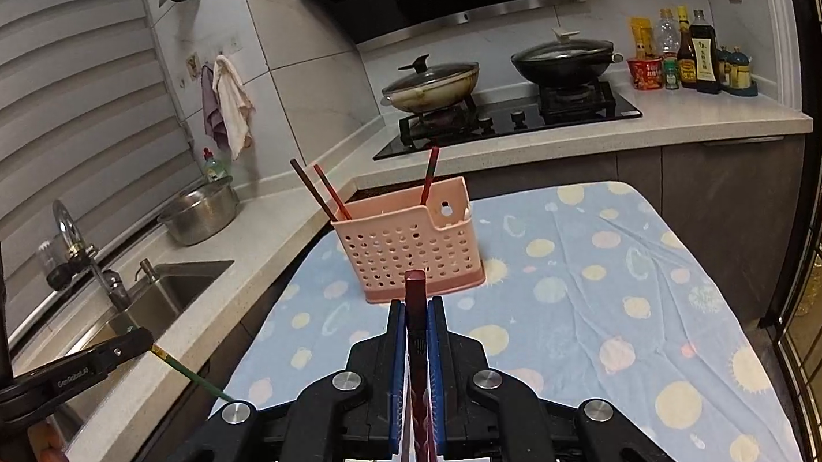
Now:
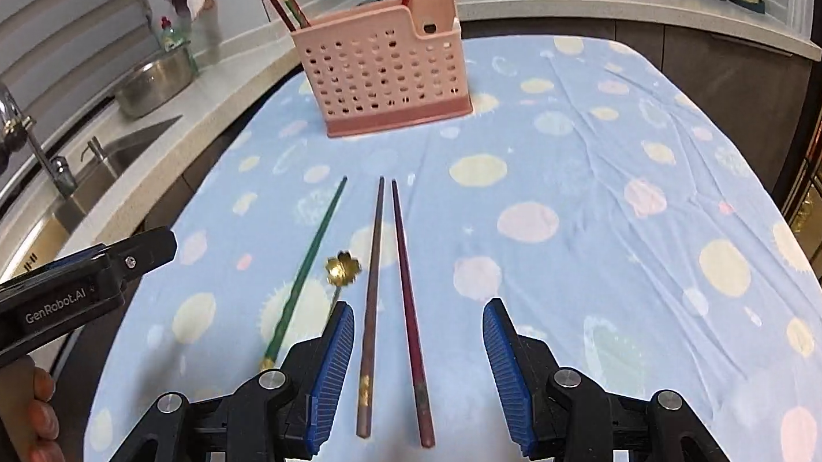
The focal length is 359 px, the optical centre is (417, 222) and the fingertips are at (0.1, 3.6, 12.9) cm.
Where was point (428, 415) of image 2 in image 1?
out of view
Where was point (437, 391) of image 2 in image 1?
out of view
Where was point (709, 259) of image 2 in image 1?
[665, 400]
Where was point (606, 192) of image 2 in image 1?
[584, 355]
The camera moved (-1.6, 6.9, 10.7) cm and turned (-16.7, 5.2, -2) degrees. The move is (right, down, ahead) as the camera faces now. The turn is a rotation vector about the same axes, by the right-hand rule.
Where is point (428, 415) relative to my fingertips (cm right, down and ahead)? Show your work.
Same point in image 1: out of view, so can't triangulate
Estimated depth ≈ 18.3 cm
Right of the camera ≈ 0.6 cm
Down from the camera ≈ 11.0 cm
Offset = (right, down, depth) - fingertips = (0.6, 11.0, 18.3) - (0.1, 3.6, 12.9) = (0.5, 7.4, 5.4) cm
Would the fingertips close on that exact spot? no
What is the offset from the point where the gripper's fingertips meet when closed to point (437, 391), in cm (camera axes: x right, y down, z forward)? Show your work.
Same point in image 1: out of view, so can't triangulate
Estimated depth ≈ 19.3 cm
Right of the camera ≈ 1.2 cm
Down from the camera ≈ 9.9 cm
Offset = (right, down, depth) - fingertips = (1.2, 9.9, 19.3) - (0.1, 3.6, 12.9) = (1.1, 6.3, 6.4) cm
Would the fingertips close on that exact spot? no
